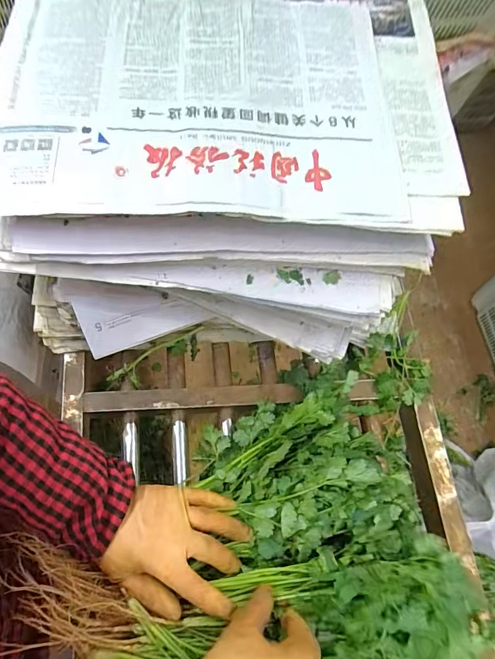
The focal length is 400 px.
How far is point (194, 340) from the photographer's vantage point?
50.4 cm

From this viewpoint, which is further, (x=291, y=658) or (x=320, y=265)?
(x=320, y=265)

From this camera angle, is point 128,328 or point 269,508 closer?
point 269,508

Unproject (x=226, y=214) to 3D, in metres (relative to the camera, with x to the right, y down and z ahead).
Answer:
(-0.022, -0.094, 0.360)

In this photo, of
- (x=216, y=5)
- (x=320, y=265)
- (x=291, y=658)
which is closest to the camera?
(x=291, y=658)

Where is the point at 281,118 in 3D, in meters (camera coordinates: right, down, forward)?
(0.026, -0.192, 0.415)

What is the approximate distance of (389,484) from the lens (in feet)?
1.35

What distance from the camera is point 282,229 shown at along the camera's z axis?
379 mm

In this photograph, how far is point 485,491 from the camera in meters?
1.15

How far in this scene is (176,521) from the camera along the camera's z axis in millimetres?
339

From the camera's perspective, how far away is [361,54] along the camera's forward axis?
0.48m

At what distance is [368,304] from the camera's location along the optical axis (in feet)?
1.36

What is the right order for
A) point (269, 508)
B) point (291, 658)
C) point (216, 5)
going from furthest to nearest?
1. point (216, 5)
2. point (269, 508)
3. point (291, 658)

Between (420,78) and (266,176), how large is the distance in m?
0.22

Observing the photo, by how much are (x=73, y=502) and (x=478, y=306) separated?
1.63 metres

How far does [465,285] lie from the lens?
5.908ft

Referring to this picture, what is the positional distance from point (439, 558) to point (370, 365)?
22.9cm

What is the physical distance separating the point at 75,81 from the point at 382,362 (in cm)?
45.6

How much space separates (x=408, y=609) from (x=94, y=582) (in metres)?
0.27

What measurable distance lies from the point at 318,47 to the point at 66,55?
0.26 m

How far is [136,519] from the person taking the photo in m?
0.34

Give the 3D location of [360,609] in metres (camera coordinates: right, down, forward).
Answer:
(0.091, 0.235, 0.318)
